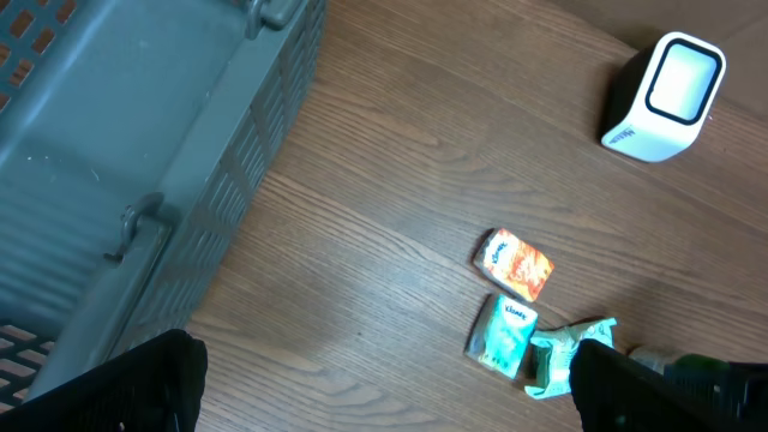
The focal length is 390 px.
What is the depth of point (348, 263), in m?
0.423
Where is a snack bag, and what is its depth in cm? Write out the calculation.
Pixel: (516, 265)
Edges: (483, 244), (543, 284)
Size in pixels = √((543 - 483)² + (284 - 244)²) = 72 px
Real size ≈ 7.8 cm
Depth = focal length × real size / size in pixels = 390 × 7.8 / 72 = 42.2 cm
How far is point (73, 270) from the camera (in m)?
0.360
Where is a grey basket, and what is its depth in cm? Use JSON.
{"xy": [153, 88], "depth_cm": 39.3}
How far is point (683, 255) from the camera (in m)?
0.490
